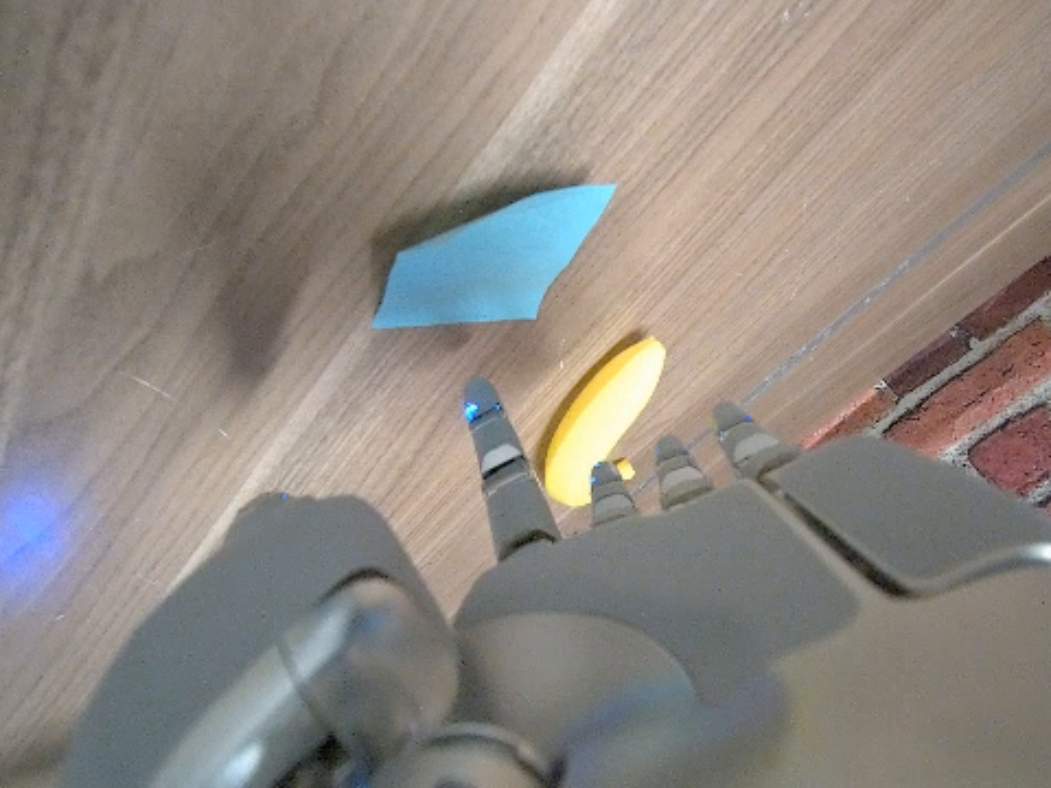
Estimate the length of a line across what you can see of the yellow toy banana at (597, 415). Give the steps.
Actual size ≈ 4.2 cm
Edge pixels: (569, 398), (626, 432)
Size in the image = √((626 − 569)² + (432 − 398)²) = 66 px
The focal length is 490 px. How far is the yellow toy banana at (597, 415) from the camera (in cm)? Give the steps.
Distance = focal length × actual size ÷ size in the image = 490 × 4.2 ÷ 66 = 31.2 cm
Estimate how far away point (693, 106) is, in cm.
19.0
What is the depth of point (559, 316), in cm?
24.5
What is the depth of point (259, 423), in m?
0.209
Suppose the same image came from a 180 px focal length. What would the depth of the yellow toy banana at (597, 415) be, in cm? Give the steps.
Distance = focal length × actual size ÷ size in the image = 180 × 4.2 ÷ 66 = 11.5 cm
